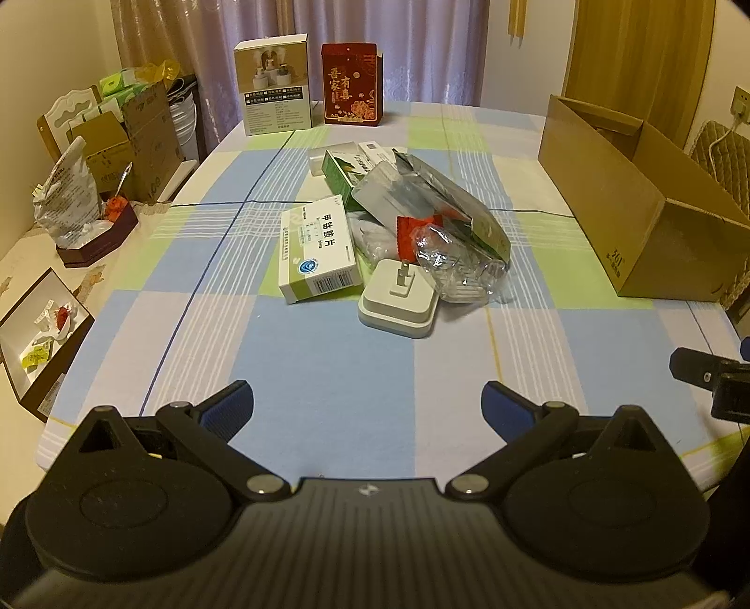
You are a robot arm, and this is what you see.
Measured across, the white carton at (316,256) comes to 0.070 metres.
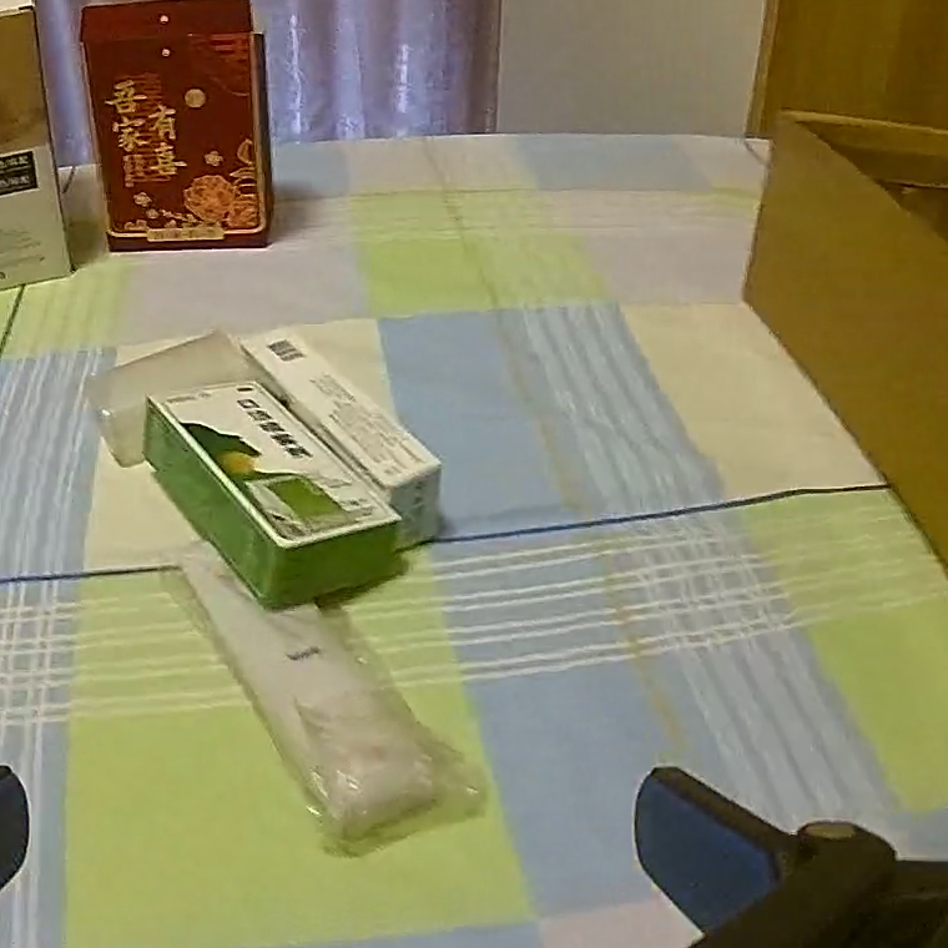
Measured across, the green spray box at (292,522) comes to 0.063 metres.
